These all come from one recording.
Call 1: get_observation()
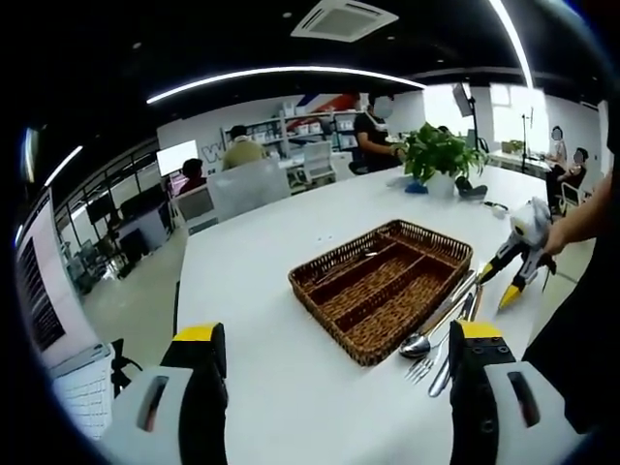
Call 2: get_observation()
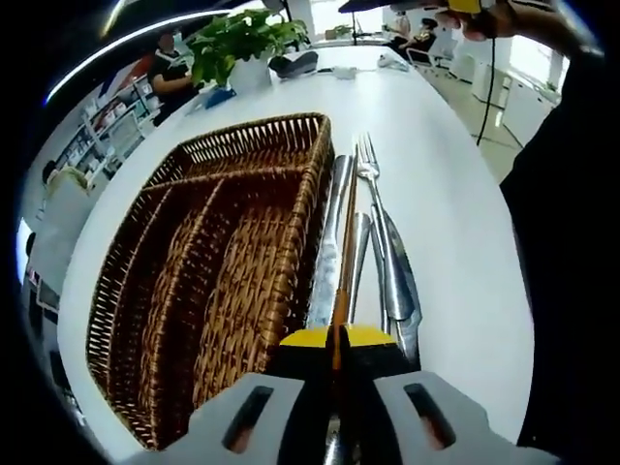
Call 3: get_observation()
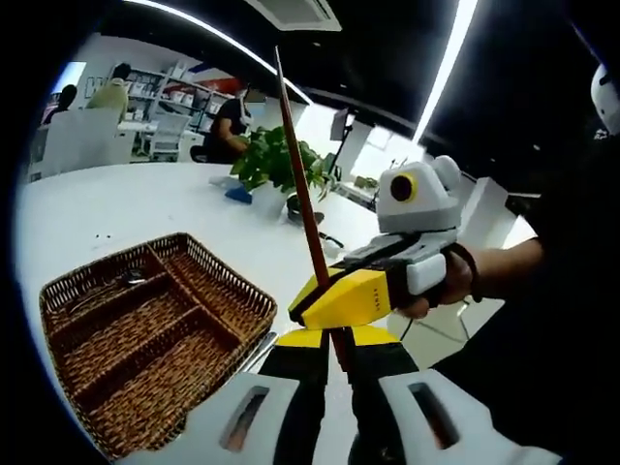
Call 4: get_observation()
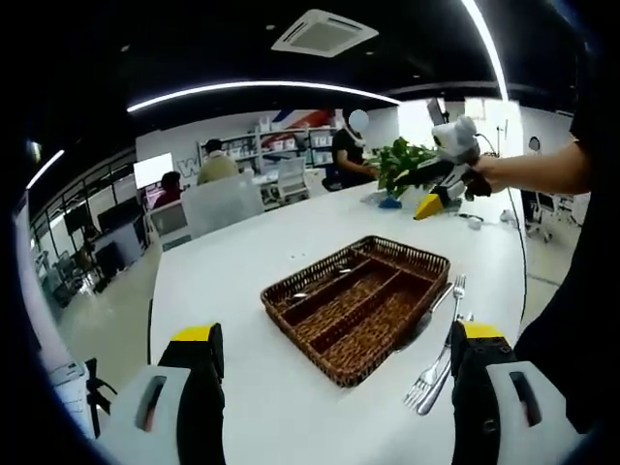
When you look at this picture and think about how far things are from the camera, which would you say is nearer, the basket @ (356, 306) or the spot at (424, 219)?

basket @ (356, 306)

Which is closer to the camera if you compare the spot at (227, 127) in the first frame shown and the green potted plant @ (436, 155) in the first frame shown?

green potted plant @ (436, 155) in the first frame shown

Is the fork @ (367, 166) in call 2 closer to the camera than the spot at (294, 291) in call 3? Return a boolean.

True

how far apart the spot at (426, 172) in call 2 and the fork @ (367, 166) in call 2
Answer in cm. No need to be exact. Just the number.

7

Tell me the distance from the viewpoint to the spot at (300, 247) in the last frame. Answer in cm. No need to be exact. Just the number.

67

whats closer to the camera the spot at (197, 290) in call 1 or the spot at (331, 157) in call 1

spot at (197, 290) in call 1

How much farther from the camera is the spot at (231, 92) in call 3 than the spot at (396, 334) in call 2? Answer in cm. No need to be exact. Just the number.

362

